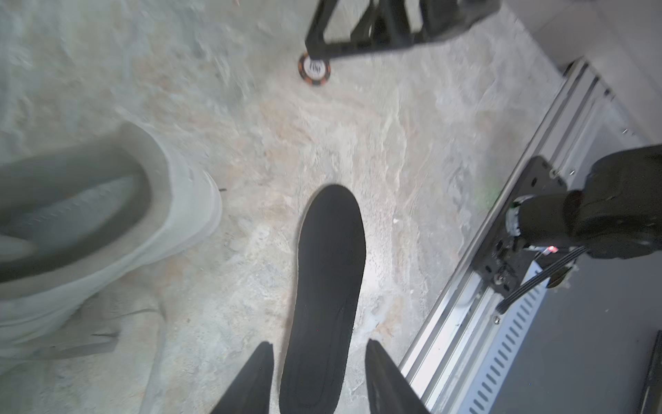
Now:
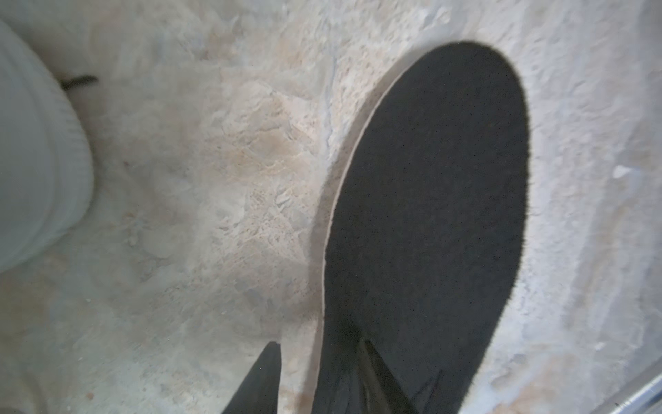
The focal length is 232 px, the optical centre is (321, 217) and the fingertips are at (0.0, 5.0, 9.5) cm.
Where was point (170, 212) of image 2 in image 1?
[242, 232]
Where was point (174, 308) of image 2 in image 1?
[237, 273]
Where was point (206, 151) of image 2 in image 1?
[258, 212]
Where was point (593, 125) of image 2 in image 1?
[382, 206]
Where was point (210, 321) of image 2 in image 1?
[250, 279]
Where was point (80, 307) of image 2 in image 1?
[197, 272]
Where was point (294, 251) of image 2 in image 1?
[286, 248]
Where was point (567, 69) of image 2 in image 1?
[369, 190]
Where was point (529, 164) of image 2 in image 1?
[363, 219]
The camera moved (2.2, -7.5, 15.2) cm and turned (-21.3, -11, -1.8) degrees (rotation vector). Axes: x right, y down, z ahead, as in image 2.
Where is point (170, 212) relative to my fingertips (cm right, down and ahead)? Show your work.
Match in image 1: (242, 232)
Lens distortion: small
Corrected for the turn = (242, 232) rotated by (21.3, 11, 1.8) degrees = (288, 143)
Parallax in x = 288 - 170 = 118 px
Pixels from centre = 288 - 321 = -33 px
Depth = (focal length × move right - pixels from centre × move ahead) / parallax = (232 × 2.2 - (-33) × 15.2) / 118 = (510.4 - (-501.6)) / 118 = 1012 / 118 = 8.6 cm
Right of the camera = (x - centre x) × depth / focal length = (170 - 321) × 8.6 / 232 = -5.6 cm
Down from the camera = (y - centre y) × depth / focal length = (212 - 217) × 8.6 / 232 = -0.2 cm
From the fingertips = (right, down, depth) - fingertips = (-5.6, -0.2, 8.6) - (0.0, 5.0, 9.5) = (-5.6, -5.2, -0.9) cm
If I closed now, would that point be between the fingertips? no
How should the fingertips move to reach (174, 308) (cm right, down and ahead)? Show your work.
Match in image 1: (237, 273)
Lens distortion: small
Corrected for the turn = (237, 273) rotated by (21.3, 11, 1.8) degrees = (286, 183)
Parallax in y = 183 - 308 = -125 px
Pixels from centre = 183 - 217 = -34 px
Depth = (focal length × move down - pixels from centre × move ahead) / parallax = (232 × (-7.5) - (-34) × 15.2) / (-125) = (-1740 - (-516.8)) / (-125) = -1223.2 / (-125) = 9.8 cm
Right of the camera ≈ -6.2 cm
Down from the camera ≈ 3.6 cm
From the fingertips = (right, down, depth) - fingertips = (-6.2, 3.6, 9.8) - (0.0, 5.0, 9.5) = (-6.2, -1.4, 0.3) cm
If I closed now, would that point be between the fingertips? no
